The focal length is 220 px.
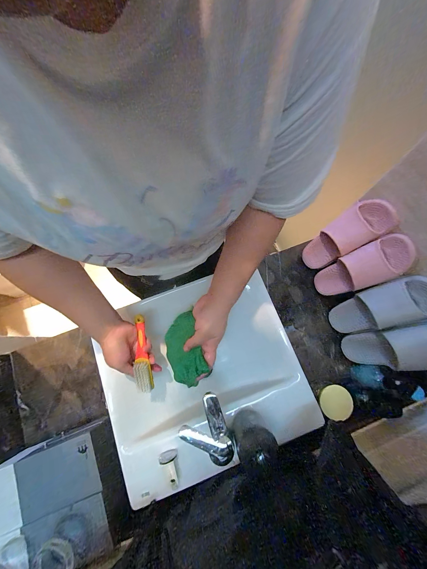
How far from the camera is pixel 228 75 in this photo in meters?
0.166

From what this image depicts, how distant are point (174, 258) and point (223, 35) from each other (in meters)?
0.252

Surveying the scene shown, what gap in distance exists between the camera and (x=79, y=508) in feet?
1.471

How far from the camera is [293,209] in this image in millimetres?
345

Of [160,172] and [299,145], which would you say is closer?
[160,172]

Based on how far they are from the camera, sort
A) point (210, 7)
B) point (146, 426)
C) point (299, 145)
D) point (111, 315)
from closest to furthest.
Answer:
point (210, 7), point (299, 145), point (111, 315), point (146, 426)

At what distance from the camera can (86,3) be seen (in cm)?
13.4

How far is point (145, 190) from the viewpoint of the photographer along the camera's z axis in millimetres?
217

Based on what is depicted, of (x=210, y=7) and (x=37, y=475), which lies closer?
(x=210, y=7)

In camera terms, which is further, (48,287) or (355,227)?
(355,227)

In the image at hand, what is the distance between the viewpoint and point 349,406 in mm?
549

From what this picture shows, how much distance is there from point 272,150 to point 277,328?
0.434m

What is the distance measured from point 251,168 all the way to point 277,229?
16.8cm

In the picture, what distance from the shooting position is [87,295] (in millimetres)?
424

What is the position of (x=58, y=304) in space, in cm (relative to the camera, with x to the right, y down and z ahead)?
(-28.2, 3.7, 39.6)

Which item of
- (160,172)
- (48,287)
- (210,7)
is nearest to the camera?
(210,7)

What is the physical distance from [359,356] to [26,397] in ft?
3.212

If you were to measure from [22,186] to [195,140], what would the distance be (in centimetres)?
15.6

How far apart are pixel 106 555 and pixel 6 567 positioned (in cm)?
20.1

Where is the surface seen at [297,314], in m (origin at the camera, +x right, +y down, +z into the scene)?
(0.276, 0.102, 0.719)

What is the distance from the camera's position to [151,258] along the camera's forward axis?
0.324 meters

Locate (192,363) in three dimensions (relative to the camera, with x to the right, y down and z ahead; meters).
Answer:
(-0.039, 0.142, 0.389)

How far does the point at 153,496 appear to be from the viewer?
0.465 metres
